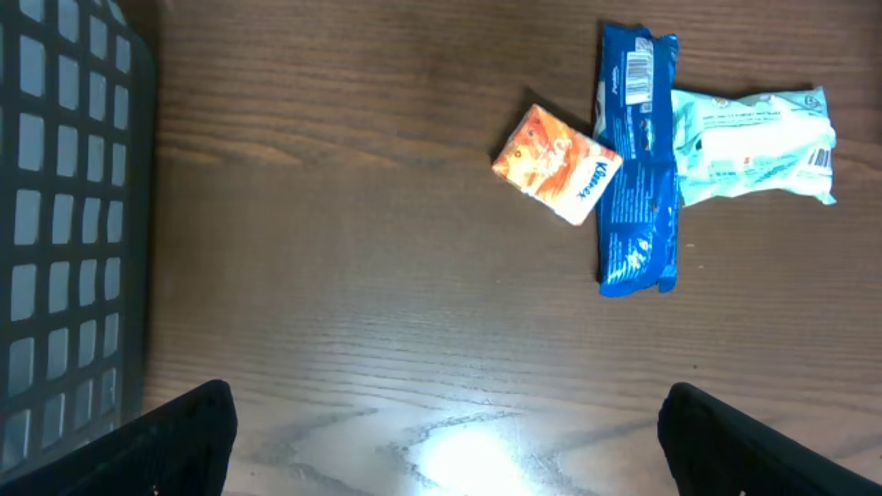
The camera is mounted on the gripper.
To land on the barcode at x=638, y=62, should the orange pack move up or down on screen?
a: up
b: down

a

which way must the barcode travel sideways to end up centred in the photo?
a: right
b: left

b

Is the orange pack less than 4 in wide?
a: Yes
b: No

a

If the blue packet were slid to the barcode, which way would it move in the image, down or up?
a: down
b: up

b

